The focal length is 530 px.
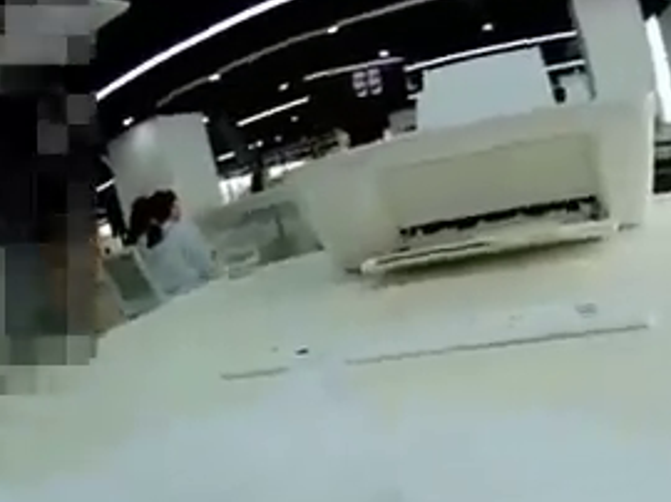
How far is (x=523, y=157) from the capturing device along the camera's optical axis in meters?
0.552

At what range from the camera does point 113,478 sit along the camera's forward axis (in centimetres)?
24.8

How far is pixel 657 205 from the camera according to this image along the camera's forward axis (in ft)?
2.027

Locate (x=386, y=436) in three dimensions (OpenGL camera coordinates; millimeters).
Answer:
(21, -80, -216)

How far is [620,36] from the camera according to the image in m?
4.542

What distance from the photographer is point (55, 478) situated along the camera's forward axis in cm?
27.0

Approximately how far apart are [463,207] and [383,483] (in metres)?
0.472

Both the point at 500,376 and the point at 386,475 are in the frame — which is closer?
the point at 386,475

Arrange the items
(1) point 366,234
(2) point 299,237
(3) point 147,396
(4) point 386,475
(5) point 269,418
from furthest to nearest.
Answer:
1. (2) point 299,237
2. (1) point 366,234
3. (3) point 147,396
4. (5) point 269,418
5. (4) point 386,475

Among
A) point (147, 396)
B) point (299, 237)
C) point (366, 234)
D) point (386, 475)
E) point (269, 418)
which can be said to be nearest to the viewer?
point (386, 475)

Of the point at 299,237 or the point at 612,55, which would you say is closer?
the point at 299,237

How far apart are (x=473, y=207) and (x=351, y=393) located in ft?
1.272

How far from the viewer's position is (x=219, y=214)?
1096 mm

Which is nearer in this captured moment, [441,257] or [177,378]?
[177,378]

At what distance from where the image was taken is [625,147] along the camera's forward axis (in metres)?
0.481

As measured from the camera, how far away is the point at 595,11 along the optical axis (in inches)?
180.80

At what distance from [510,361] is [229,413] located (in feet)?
0.541

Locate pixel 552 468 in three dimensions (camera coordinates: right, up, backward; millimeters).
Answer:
(74, -73, -156)

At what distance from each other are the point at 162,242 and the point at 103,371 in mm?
2489

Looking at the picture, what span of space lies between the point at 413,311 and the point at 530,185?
26.2cm

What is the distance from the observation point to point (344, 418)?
0.247 meters

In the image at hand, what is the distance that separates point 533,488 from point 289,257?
3.029 feet

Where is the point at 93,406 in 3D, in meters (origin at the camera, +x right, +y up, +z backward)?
(-0.213, -0.123, -0.403)
